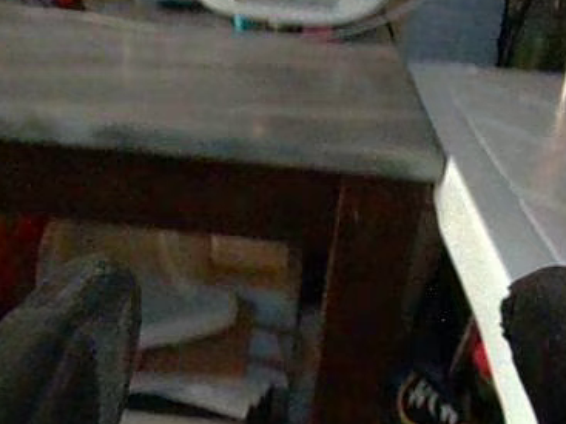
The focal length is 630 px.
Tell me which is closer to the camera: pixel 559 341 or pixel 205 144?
pixel 559 341

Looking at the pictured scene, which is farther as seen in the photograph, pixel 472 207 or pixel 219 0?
pixel 219 0

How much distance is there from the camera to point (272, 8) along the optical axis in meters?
0.748

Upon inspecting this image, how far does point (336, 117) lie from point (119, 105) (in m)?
0.160

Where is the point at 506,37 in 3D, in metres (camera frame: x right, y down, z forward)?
(0.326, -0.253, 0.932)

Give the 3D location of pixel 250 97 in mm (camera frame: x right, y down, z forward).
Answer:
(-26, -90, 504)

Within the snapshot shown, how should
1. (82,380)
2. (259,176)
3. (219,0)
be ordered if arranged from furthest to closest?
1. (219,0)
2. (259,176)
3. (82,380)

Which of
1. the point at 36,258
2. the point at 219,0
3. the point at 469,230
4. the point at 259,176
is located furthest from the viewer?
the point at 36,258

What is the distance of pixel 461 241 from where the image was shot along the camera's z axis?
0.350 metres

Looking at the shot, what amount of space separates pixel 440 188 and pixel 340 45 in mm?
352

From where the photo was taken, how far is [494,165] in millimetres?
408

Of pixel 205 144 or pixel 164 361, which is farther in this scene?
pixel 164 361

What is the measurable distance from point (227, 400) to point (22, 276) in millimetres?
443

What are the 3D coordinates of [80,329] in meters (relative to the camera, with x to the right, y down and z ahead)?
(-0.024, 0.014, 0.074)

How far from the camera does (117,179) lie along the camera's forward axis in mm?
463

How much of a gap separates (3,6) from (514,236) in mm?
704

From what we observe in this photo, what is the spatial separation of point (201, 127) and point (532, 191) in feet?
0.713

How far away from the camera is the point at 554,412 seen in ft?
0.278

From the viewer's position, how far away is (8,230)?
3.397 ft

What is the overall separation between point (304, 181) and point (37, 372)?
0.387 meters

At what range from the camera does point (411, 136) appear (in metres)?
0.450

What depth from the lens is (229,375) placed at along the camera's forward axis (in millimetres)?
839

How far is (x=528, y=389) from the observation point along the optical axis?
94mm
